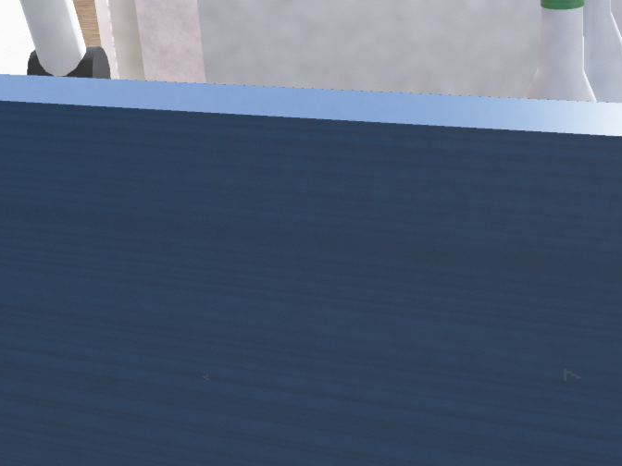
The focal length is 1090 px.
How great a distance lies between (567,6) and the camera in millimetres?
742

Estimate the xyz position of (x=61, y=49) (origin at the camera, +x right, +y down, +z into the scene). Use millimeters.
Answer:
(-230, -169, 1001)

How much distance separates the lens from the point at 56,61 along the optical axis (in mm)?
1009

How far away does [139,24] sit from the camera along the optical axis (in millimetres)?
2873

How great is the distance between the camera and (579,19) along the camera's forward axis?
0.750 meters

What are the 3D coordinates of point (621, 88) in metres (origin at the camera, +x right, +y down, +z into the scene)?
(0.262, -0.122, 0.917)

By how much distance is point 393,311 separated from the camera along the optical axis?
24.1cm

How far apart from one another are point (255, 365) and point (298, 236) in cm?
3.8

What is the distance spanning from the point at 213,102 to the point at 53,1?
774 mm

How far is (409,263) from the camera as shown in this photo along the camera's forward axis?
23.5cm

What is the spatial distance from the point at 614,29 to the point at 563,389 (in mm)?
738

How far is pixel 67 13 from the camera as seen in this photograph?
0.985 meters

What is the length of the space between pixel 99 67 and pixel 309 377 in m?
0.829

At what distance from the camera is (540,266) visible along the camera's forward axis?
0.224 meters

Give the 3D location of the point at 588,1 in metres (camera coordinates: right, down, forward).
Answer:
(0.230, -0.193, 0.905)

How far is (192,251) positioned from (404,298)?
5.2 centimetres

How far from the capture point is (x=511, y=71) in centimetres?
129.5

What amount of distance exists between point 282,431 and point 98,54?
82.3 cm
